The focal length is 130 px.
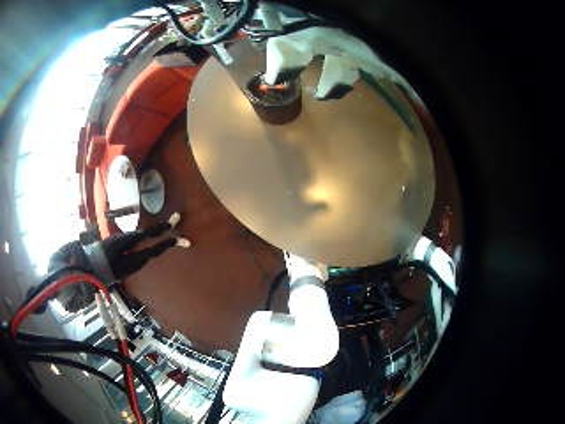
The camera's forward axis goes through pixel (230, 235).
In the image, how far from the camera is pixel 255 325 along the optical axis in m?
0.207

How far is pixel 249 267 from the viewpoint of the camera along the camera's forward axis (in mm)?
1284

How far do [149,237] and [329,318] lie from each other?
1.393 m

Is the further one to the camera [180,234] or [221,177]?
[180,234]

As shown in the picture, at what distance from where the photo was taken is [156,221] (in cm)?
168.4

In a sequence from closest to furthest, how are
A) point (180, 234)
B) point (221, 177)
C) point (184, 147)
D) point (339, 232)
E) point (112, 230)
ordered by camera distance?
1. point (339, 232)
2. point (221, 177)
3. point (184, 147)
4. point (180, 234)
5. point (112, 230)

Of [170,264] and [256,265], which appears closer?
[256,265]

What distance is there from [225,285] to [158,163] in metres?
1.691

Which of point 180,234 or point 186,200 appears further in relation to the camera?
point 180,234

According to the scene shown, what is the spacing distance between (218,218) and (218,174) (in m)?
0.909

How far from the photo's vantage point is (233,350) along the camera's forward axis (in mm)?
1988

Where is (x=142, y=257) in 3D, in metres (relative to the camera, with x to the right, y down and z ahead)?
(-0.775, 0.195, 1.041)

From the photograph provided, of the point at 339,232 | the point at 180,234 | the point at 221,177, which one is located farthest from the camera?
the point at 180,234

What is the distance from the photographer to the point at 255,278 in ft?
4.256

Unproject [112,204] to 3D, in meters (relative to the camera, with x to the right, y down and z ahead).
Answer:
(-1.548, -0.414, 1.358)

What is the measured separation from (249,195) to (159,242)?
4.058ft

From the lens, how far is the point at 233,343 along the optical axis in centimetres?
188.3

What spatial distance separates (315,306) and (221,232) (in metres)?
1.118

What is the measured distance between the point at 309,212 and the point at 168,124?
1.707 meters

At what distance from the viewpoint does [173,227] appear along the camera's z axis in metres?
1.402

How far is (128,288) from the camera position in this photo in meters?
3.286

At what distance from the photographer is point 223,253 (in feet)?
4.459

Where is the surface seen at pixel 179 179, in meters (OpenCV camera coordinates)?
(-0.542, -0.609, 1.319)
